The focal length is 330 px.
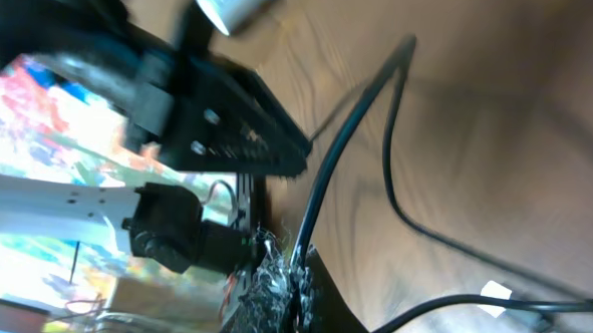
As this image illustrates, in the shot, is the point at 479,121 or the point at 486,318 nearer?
the point at 486,318

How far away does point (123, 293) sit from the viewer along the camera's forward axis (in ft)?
4.506

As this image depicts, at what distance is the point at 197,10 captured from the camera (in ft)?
0.593

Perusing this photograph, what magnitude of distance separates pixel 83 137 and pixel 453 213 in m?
1.097

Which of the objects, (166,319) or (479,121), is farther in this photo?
(166,319)

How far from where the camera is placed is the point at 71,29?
0.194 m

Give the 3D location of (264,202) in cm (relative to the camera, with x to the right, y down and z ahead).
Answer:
(-5.0, 5.5, 50.5)

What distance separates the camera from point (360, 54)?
0.449 metres

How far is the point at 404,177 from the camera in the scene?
0.294 metres

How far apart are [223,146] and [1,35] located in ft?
0.483

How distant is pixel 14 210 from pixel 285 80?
19.11 inches

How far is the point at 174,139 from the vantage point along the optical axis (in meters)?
0.187

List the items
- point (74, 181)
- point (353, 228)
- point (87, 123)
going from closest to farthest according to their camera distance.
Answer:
1. point (353, 228)
2. point (87, 123)
3. point (74, 181)

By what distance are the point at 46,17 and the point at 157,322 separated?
61.13 inches

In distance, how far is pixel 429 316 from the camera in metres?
0.224

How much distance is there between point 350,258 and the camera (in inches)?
12.12

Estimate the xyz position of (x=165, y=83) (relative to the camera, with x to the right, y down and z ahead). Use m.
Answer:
(-0.072, -0.045, 0.174)

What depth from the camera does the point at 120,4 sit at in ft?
0.646

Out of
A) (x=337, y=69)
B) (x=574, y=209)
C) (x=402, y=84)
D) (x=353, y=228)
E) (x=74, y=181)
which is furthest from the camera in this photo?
(x=74, y=181)

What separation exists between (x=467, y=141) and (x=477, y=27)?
115mm

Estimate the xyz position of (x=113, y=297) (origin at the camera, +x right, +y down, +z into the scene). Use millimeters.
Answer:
(-780, 560, 1362)

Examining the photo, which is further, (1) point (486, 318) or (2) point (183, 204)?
(2) point (183, 204)

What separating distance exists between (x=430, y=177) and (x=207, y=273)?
0.292 meters
